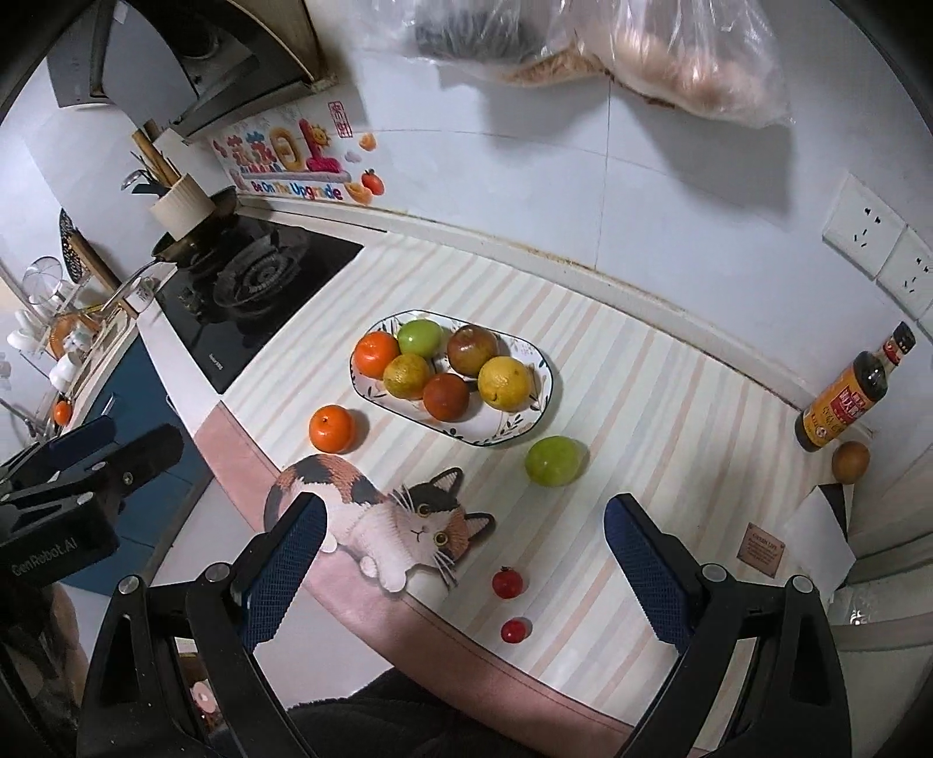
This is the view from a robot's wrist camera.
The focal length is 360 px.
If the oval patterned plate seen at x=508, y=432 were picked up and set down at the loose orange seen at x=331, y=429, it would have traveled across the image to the left.
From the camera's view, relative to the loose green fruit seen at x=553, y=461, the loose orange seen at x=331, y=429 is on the left.
